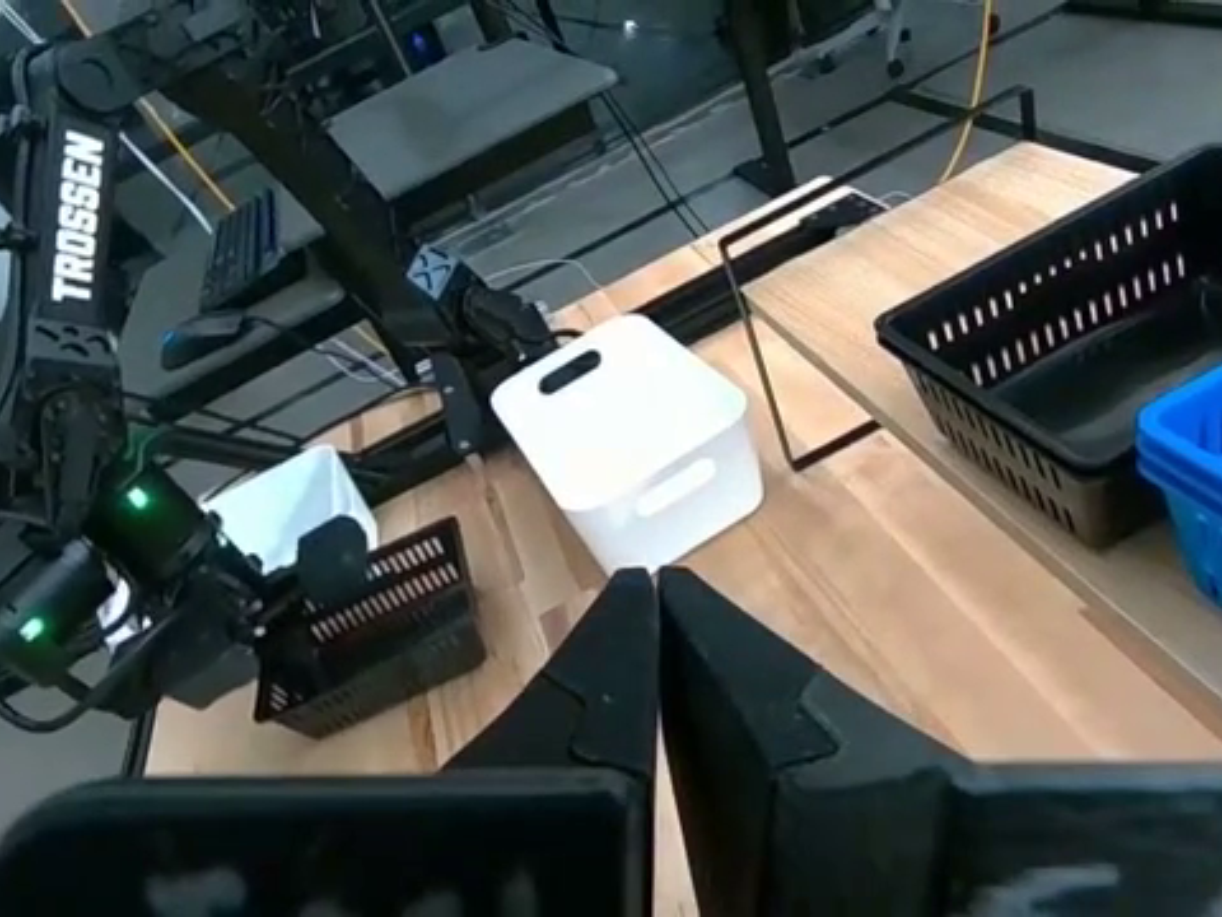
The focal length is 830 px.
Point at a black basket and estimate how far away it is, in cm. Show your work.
Pixel: (388, 673)
Edge pixels: (257, 687), (469, 588)
Size in the image = √((469 - 257)² + (687 - 588)²) = 234 px
Actual size ≈ 15.4 cm
Depth = focal length × actual size / size in the image = 830 × 15.4 / 234 = 54.6 cm
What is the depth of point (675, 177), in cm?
318.3
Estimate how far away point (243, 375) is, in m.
1.058
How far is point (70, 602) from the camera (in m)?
0.405
